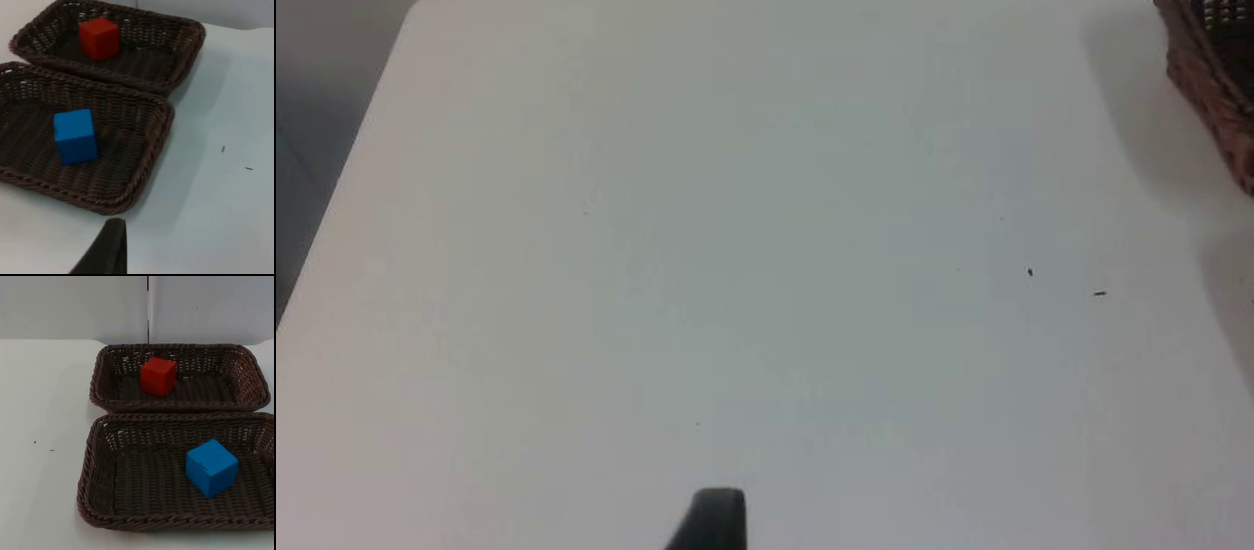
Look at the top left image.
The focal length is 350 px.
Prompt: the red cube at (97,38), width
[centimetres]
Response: 7.1 cm

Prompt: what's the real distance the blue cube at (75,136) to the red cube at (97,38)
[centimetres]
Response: 21.8 cm

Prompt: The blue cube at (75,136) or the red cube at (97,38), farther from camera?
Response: the red cube

